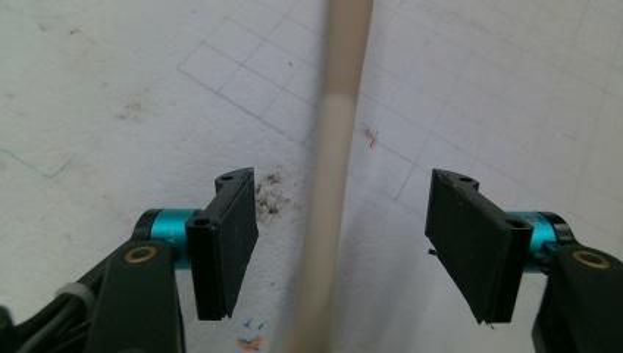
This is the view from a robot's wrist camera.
the spot at pixel x=445, y=163 ↔ the handle near x=331, y=183 distance (centimeters):
5.5
the handle near x=331, y=183 observed depth (centimeters):
13.8
depth at the spot at pixel x=225, y=168 (centimeters):
13.6
distance from camera to the spot at pixel x=445, y=163 (centimeters):
14.7
the spot at pixel x=475, y=47 → the spot at pixel x=72, y=80 length (centimeters):
20.2
the spot at pixel x=72, y=80 depth (centimeters):
14.4
the spot at pixel x=591, y=50 observed depth (centimeters):
18.2
the spot at pixel x=395, y=140 z distance from camera (centimeters):
14.9
